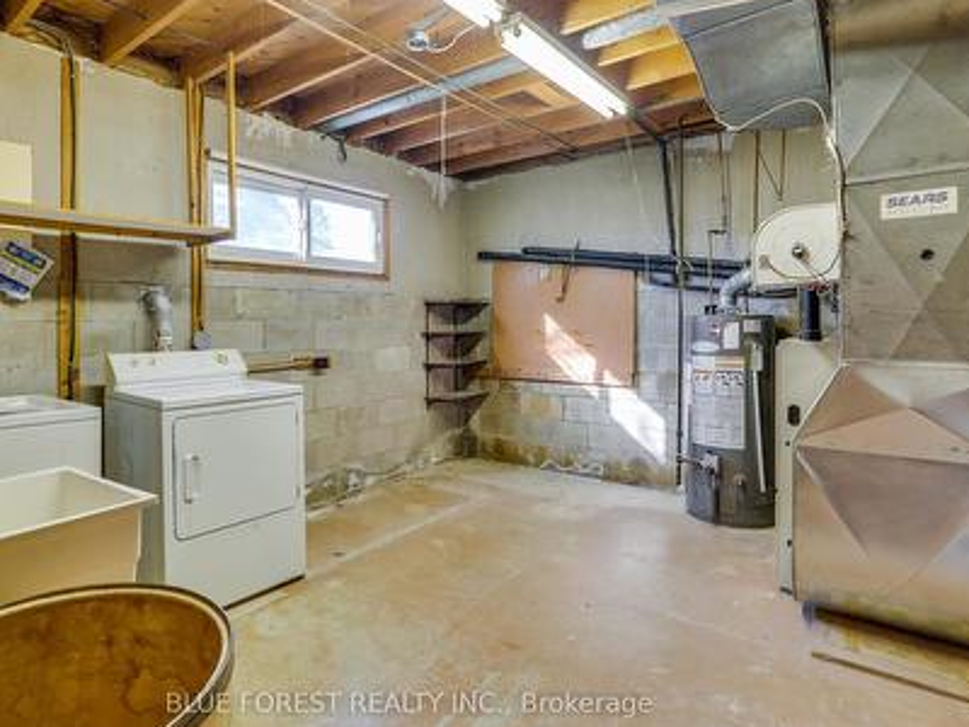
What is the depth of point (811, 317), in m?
2.957
